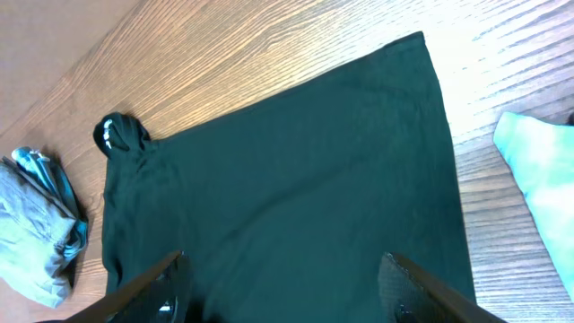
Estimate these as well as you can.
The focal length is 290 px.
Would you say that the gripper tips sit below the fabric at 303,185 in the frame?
Yes.
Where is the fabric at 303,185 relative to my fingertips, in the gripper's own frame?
Right by 0.021 m, down by 0.096 m, forward by 0.226 m.
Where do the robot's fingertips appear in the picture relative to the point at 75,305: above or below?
Above.
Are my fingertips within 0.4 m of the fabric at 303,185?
Yes.
